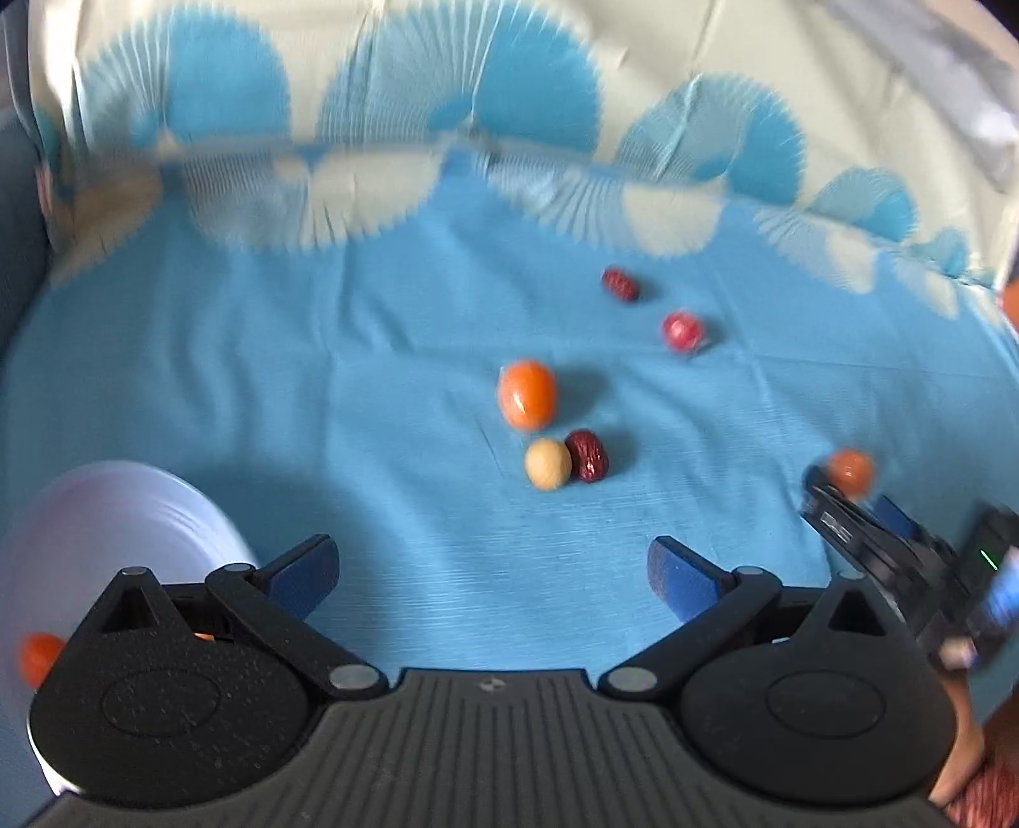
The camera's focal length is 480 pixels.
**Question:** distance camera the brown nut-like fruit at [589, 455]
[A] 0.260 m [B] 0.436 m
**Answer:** [A]

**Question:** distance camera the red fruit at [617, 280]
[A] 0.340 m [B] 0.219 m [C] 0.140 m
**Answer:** [A]

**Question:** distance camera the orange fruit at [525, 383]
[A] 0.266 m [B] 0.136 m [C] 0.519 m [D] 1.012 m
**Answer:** [A]

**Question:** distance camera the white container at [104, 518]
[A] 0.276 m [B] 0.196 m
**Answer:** [B]

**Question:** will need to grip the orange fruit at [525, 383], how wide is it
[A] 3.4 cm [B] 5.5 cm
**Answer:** [A]

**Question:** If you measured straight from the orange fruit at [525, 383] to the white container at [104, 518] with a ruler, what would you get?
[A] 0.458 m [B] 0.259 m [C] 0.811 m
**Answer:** [B]

